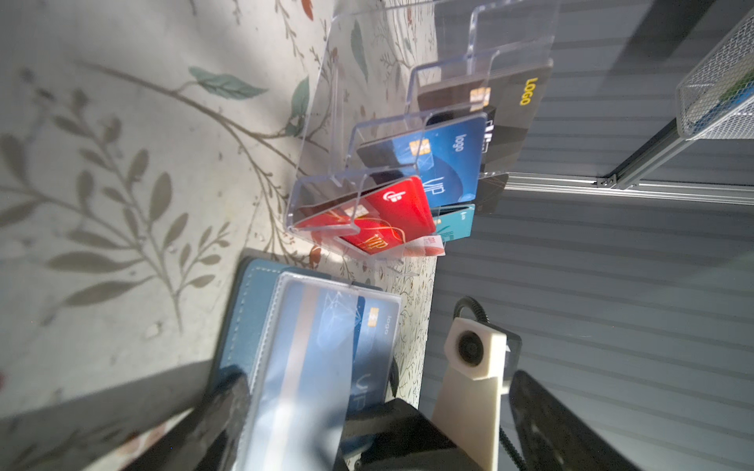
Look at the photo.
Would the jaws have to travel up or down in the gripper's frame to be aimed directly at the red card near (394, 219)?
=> Up
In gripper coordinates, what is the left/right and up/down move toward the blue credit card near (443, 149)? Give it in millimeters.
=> 32 mm to the right; 67 mm up
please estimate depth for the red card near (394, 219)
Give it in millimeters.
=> Approx. 138 mm
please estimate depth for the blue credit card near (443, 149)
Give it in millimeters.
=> Approx. 120 mm
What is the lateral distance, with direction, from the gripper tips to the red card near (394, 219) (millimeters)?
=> 10 mm to the right
